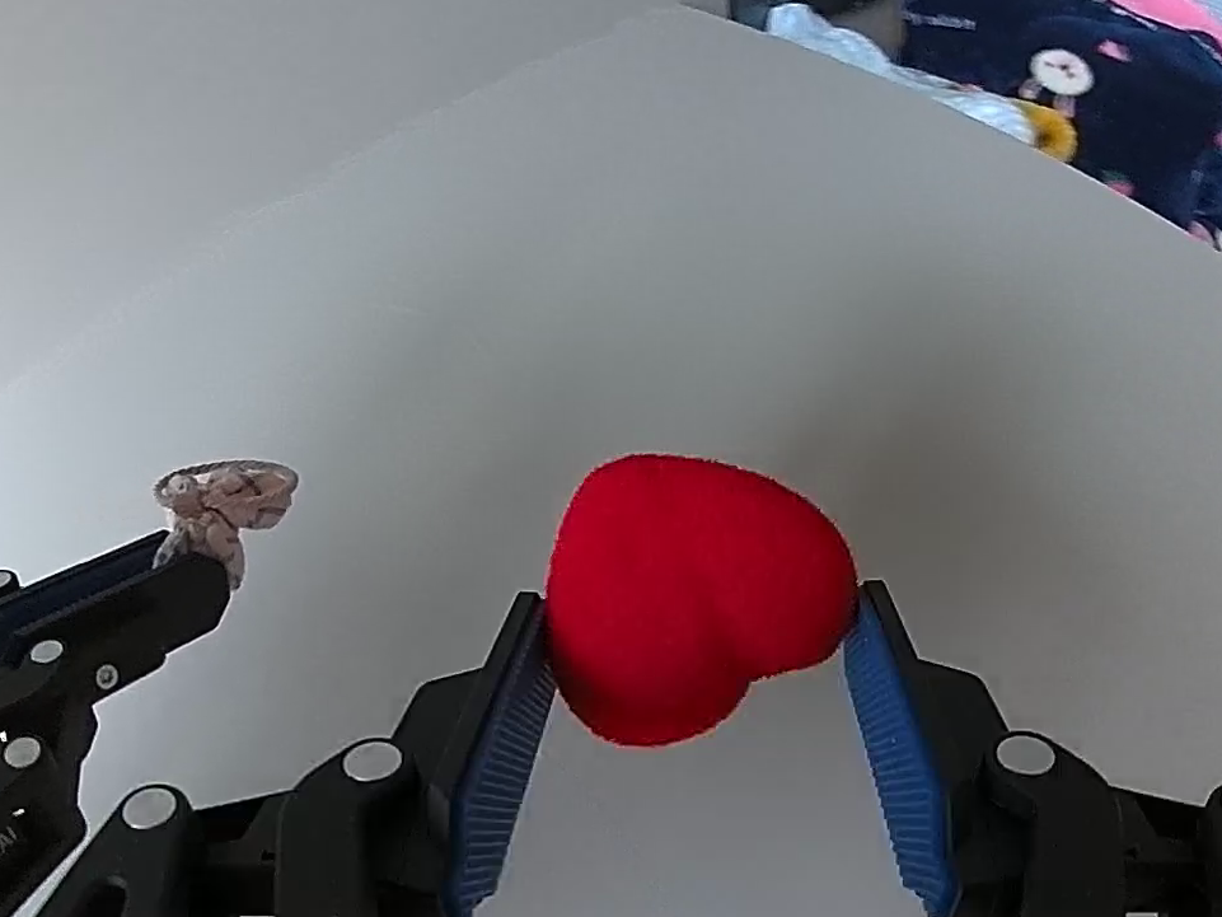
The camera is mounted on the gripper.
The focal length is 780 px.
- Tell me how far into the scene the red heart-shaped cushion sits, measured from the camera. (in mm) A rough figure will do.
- 110 mm.
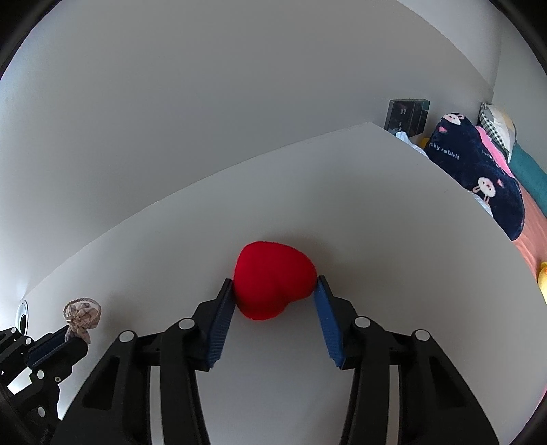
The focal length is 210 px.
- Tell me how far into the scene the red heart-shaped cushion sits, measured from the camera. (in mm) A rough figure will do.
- 110 mm.
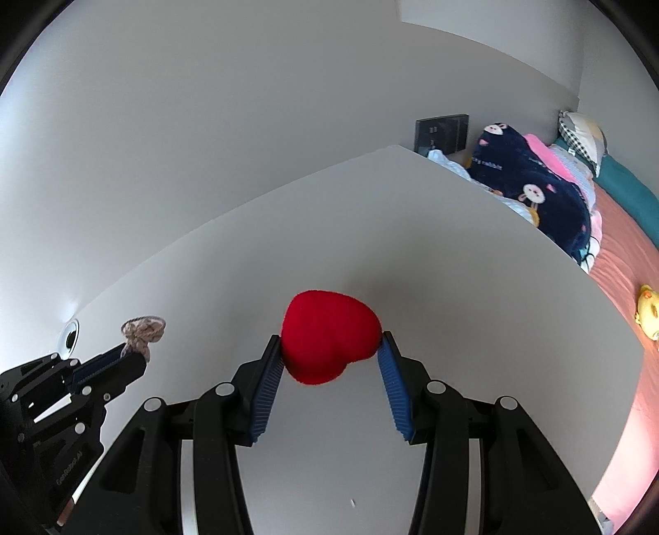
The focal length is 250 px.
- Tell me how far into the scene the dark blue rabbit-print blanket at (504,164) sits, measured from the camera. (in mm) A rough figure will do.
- 366 mm.
